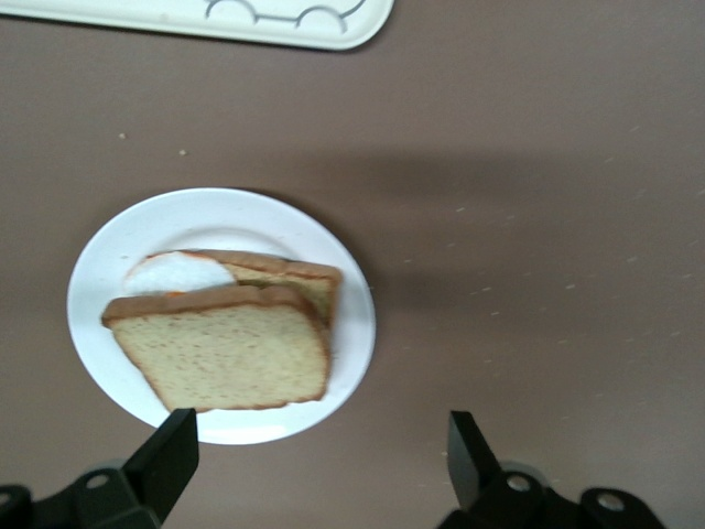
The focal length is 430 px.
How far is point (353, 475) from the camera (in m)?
0.440
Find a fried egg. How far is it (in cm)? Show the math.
Pixel: (172, 272)
Edge pixels: (128, 275), (227, 269)
Size in pixels = sqrt((227 - 128)^2 + (275 - 269)^2) = 99 px
True size ≈ 7.3 cm
Depth = focal length * true size / size in pixels = 430 * 7.3 / 99 = 31.7 cm
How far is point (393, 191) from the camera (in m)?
0.323
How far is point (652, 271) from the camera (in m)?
0.367
